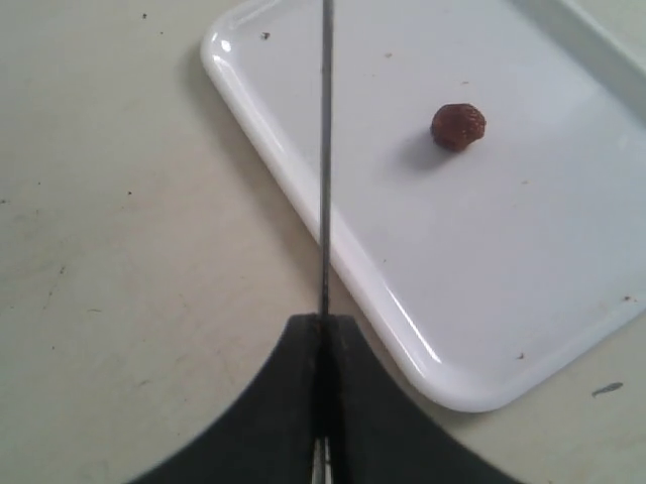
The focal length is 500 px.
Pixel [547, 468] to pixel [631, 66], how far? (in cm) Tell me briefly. roughly 20.7cm
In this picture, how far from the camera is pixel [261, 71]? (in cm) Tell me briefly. Around 29.6cm.
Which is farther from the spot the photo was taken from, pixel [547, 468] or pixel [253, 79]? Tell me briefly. Pixel [253, 79] is further.
